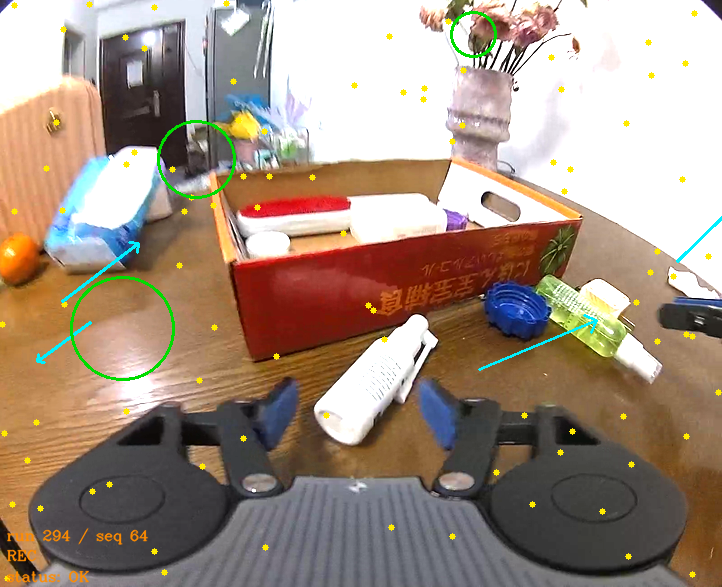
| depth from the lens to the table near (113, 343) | 20.4cm. |
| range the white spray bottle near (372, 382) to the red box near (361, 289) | 6.3cm. |
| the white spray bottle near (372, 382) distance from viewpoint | 16.6cm. |
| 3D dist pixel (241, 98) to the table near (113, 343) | 259.2cm. |
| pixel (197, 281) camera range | 27.6cm. |
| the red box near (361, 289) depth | 20.6cm. |
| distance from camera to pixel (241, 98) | 213.0cm. |
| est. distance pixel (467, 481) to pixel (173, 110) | 480.1cm. |
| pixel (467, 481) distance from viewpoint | 6.0cm. |
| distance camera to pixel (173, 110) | 336.7cm. |
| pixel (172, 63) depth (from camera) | 298.2cm. |
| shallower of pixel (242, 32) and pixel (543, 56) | Pixel (543, 56). |
